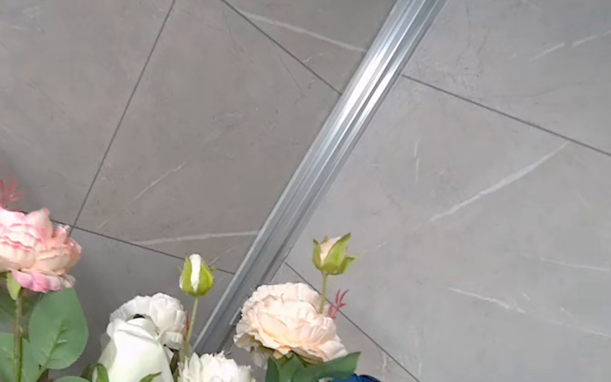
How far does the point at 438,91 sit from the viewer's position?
0.662 meters

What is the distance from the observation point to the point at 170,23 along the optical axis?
50.0cm

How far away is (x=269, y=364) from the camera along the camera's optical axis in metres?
0.341

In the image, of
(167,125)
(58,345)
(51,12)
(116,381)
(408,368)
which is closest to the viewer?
(58,345)

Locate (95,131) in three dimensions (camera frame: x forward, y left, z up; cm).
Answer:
(48.3, 20.6, 5.6)

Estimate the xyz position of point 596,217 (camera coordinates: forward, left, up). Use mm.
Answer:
(537, -242, -30)

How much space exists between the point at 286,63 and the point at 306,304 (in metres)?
0.325

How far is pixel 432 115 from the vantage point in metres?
0.657

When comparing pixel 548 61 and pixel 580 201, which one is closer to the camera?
pixel 580 201

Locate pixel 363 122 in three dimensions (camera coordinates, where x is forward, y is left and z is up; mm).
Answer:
(697, -60, 73)

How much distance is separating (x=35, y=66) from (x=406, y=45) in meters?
0.435

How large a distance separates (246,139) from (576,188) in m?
0.320

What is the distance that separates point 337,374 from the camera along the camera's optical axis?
1.154 feet

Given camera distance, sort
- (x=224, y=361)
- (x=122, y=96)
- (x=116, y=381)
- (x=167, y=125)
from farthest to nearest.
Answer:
(x=167, y=125) → (x=122, y=96) → (x=224, y=361) → (x=116, y=381)

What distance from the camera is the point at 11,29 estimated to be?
1.309 ft

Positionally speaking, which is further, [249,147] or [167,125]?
[249,147]

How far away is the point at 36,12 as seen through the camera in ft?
1.341

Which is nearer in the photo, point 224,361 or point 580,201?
point 224,361

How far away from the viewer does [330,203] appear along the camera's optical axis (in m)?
0.698

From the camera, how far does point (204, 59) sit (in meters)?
0.541

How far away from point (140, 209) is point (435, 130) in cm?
34.0

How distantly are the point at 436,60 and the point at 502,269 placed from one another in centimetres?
24.1
